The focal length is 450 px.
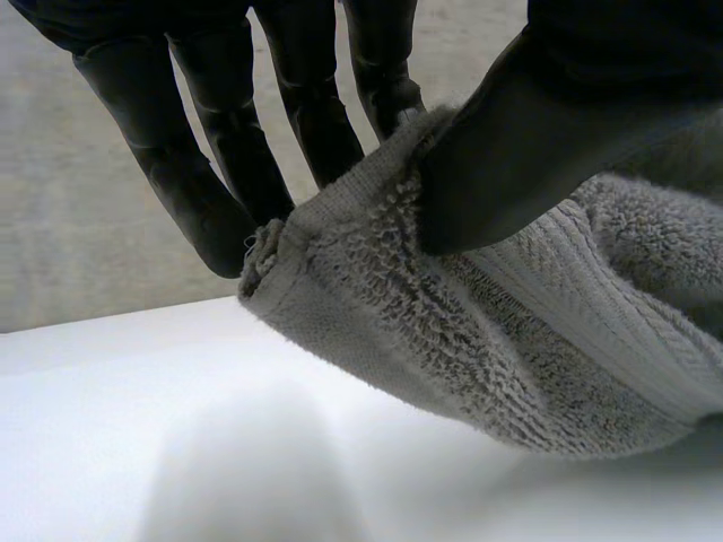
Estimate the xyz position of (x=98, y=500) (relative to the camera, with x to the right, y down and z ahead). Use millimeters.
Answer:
(-151, 130, 252)

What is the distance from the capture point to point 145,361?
1.416 feet

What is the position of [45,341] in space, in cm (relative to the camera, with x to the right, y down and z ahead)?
(-37.8, 8.0, 52.5)

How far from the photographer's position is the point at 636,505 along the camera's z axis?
214 millimetres

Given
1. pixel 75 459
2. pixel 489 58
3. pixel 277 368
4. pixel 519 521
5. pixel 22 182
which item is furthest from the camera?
pixel 489 58

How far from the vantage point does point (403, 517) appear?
0.723ft

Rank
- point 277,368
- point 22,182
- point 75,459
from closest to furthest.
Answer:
point 75,459 → point 277,368 → point 22,182

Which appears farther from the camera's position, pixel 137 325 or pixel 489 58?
pixel 489 58

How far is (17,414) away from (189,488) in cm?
20.8

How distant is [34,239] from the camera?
1.824 ft

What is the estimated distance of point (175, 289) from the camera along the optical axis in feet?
2.01

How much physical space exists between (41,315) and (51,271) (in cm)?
6.2

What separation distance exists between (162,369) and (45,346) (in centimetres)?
20.3

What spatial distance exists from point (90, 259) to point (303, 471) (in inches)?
18.59

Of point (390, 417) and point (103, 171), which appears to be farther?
point (103, 171)

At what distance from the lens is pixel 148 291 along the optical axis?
1.982 ft

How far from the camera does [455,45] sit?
623mm

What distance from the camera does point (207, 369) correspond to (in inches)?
15.77

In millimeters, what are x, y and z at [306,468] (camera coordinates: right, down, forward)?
(-33, 115, 262)

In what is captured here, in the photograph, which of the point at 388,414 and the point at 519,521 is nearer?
the point at 519,521

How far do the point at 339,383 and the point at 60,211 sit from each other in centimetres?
44.8

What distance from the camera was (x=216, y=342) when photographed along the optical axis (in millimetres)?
462

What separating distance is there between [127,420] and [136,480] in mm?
78
